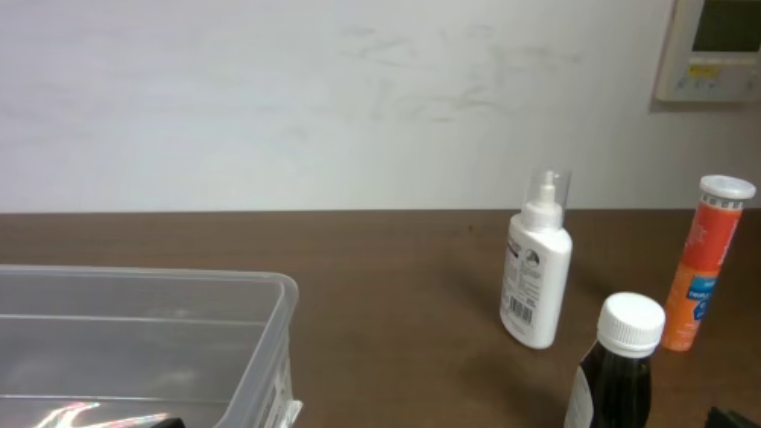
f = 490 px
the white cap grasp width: 0.03 m
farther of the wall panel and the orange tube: the wall panel
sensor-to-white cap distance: 0.24 m
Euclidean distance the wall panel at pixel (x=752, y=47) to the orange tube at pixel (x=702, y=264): 0.38 m
